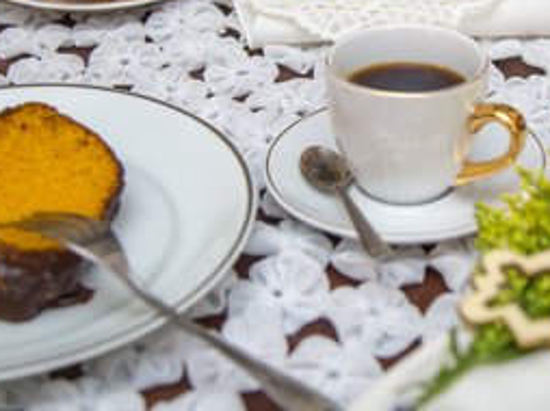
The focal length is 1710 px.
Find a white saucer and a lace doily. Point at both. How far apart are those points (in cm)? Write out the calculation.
White saucer: at (377, 213), depth ~ 86.4 cm
Lace doily: at (380, 3), depth ~ 104.7 cm
Gap across the image ~ 10.8 cm
Depth gap = 104.7 - 86.4 = 18.3 cm
Distance = sqrt(gap across the image**2 + depth gap**2) = sqrt(10.8**2 + 18.3**2) = 21.2 cm
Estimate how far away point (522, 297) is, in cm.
76.7
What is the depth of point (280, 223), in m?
0.883
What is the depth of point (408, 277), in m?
0.847
